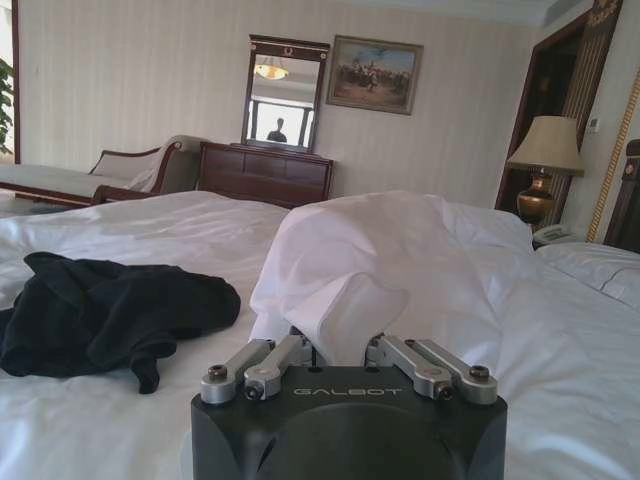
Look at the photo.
<question>closest to cam between the clothes at pixel (100, 310) and point (402, 27)? Tell me briefly.</question>
<answer>The clothes at pixel (100, 310), I think.</answer>
<question>closest to cam between point (477, 125) and point (491, 233)? Tell me briefly.</question>
<answer>Point (491, 233), I think.</answer>
<question>closest to cam between point (360, 159) and point (583, 230)? Tell me briefly.</question>
<answer>Point (583, 230), I think.</answer>
<question>What's the distance to point (115, 16) from the camera position (m)? Answer in a sentence.</question>
<answer>The depth is 3.69 meters.</answer>
<question>Camera distance of point (266, 156) (m)? Answer in a sentence.</question>
<answer>It's 3.34 meters away.</answer>
<question>Distance of the clothes at pixel (100, 310) relative to point (583, 230) (m)? Answer in a sentence.</question>
<answer>That's roughly 2.52 meters.</answer>
